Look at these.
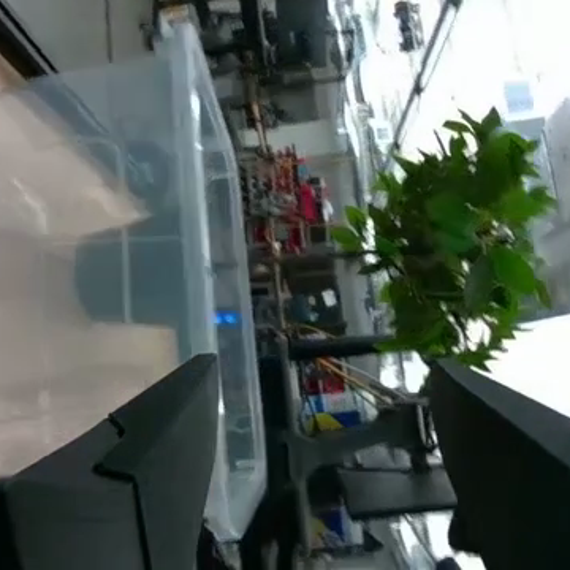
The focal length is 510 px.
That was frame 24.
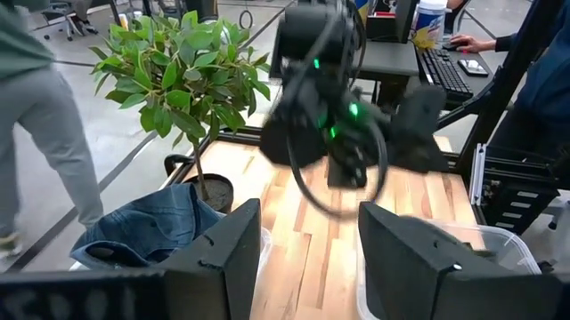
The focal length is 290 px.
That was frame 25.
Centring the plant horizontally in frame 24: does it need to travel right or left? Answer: left
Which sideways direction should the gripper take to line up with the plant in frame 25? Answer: left
